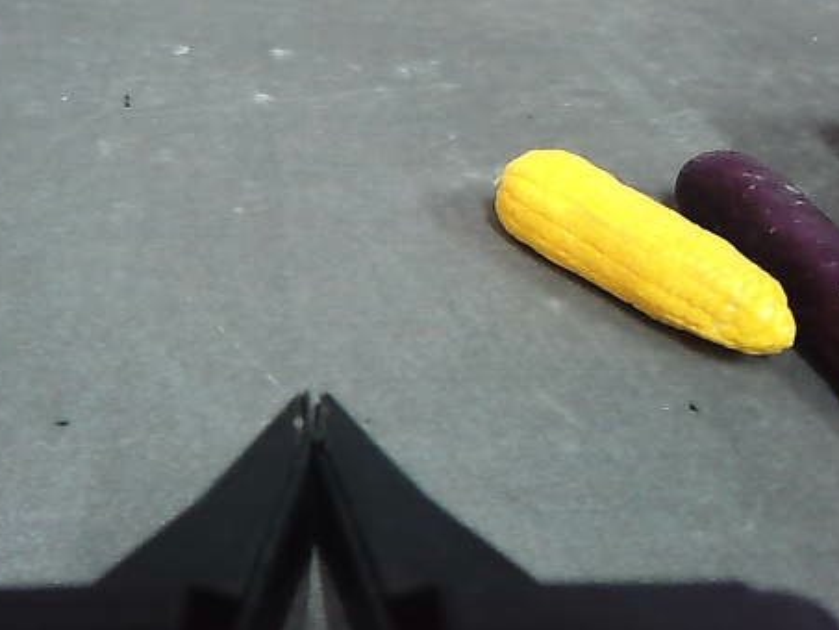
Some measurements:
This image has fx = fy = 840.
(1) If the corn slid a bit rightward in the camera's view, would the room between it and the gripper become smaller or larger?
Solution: larger
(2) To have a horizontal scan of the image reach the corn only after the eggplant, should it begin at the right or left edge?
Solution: right
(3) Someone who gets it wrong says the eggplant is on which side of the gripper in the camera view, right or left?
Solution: left
